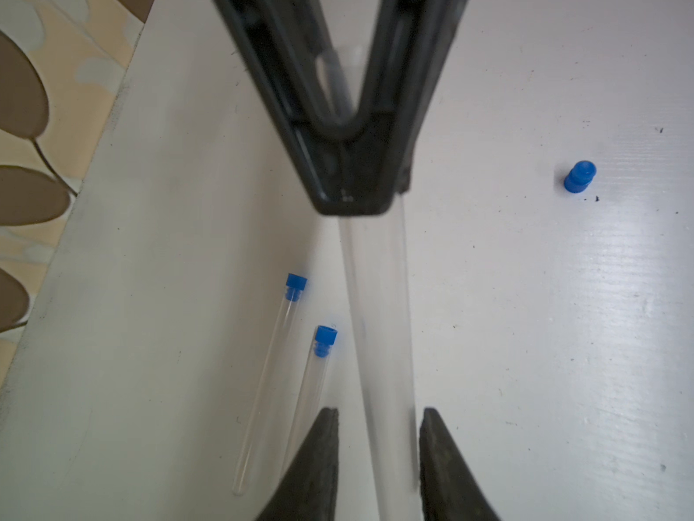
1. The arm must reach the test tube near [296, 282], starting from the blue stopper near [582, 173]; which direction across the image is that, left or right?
left
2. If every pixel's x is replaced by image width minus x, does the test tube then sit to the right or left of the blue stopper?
right
